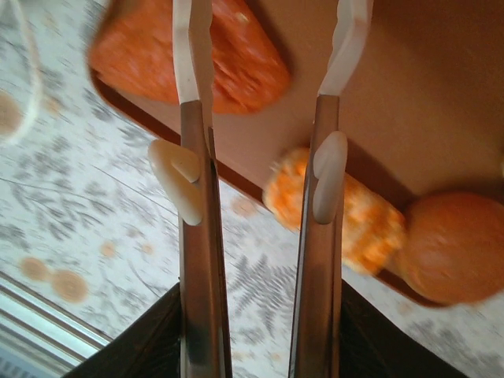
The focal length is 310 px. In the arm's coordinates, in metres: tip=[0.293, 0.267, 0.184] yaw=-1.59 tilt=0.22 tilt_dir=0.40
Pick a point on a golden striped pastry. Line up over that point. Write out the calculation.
Golden striped pastry: at (373, 224)
Where the gripper would land: (274, 189)
Error right in the picture ~ 0.072 m
Error up in the picture ~ -0.026 m
Picture right, in the arm's axes = (cos(yaw), sin(yaw)) = (cos(-1.59), sin(-1.59)) = (-0.019, -1.000)
Picture up, in the arm's axes = (-sin(yaw), cos(yaw)) = (1.000, -0.019)
Move = error right * picture right + error up * picture up = 0.072 * (-0.019, -1.000) + (-0.026) * (1.000, -0.019) = (-0.027, -0.072) m
Goal = tip + move = (0.293, 0.267) + (-0.027, -0.072) = (0.266, 0.195) m
Distance to move = sqrt((-0.027)**2 + (-0.072)**2) = 0.077 m
Lined up to begin with (within 0.02 m)? 0.077 >= 0.02, so no
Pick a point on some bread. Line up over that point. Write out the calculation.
Bread: at (450, 260)
Where the gripper would land: (274, 189)
Error right in the picture ~ 0.128 m
Error up in the picture ~ -0.053 m
Picture right, in the arm's axes = (cos(yaw), sin(yaw)) = (cos(-1.59), sin(-1.59)) = (-0.019, -1.000)
Picture up, in the arm's axes = (-sin(yaw), cos(yaw)) = (1.000, -0.019)
Move = error right * picture right + error up * picture up = 0.128 * (-0.019, -1.000) + (-0.053) * (1.000, -0.019) = (-0.055, -0.127) m
Goal = tip + move = (0.293, 0.267) + (-0.055, -0.127) = (0.238, 0.140) m
Distance to move = sqrt((-0.055)**2 + (-0.127)**2) = 0.138 m
Lined up to begin with (within 0.02 m)? 0.138 >= 0.02, so no
